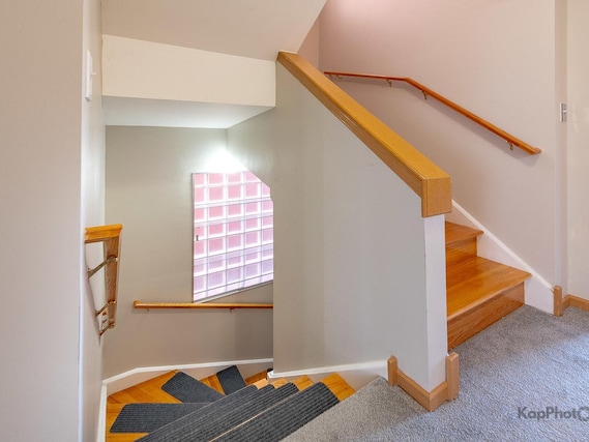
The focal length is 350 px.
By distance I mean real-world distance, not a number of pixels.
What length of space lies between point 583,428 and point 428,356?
543 millimetres

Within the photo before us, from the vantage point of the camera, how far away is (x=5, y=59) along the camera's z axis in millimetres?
817

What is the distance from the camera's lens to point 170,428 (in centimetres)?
165

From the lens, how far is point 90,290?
1220 millimetres

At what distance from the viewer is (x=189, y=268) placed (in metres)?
3.42

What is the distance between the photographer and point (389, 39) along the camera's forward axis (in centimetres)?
278

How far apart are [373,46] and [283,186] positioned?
1.68 metres

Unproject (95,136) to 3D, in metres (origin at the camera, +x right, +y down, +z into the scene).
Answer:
(-0.85, -0.36, 1.47)

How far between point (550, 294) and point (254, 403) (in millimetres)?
1674

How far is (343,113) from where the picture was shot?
150cm

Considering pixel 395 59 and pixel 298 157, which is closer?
pixel 298 157

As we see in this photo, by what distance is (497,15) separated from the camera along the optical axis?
2.02 m

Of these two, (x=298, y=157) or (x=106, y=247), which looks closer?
(x=106, y=247)

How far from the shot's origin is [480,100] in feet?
7.04

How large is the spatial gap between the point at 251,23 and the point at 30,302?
161 centimetres

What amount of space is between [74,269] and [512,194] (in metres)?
2.19

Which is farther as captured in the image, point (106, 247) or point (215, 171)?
point (215, 171)

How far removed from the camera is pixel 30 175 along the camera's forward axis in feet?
2.81

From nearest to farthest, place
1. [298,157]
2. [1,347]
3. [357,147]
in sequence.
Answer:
[1,347] < [357,147] < [298,157]

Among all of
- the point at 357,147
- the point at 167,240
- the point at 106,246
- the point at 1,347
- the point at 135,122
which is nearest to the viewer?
the point at 1,347

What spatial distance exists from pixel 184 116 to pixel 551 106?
2.17 metres

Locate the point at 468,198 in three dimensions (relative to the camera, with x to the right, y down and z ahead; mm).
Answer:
(1145, -150, 2292)

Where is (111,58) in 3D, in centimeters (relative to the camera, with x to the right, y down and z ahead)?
(-89, -79, 168)
